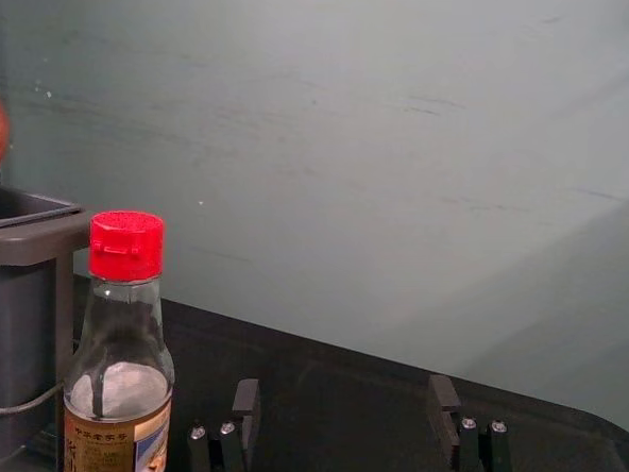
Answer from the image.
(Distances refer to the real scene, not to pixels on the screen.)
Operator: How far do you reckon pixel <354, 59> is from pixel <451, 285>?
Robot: about 15.8 inches
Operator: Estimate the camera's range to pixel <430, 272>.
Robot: about 27.9 inches
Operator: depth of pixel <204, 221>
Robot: about 30.3 inches
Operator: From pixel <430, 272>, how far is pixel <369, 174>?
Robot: about 7.7 inches
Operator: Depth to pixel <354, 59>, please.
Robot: about 25.5 inches
